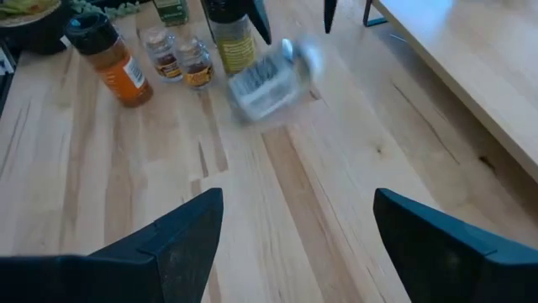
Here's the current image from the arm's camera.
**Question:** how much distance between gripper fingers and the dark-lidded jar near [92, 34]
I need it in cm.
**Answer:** About 28.4cm.

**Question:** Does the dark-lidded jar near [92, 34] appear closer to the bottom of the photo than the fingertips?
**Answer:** No.

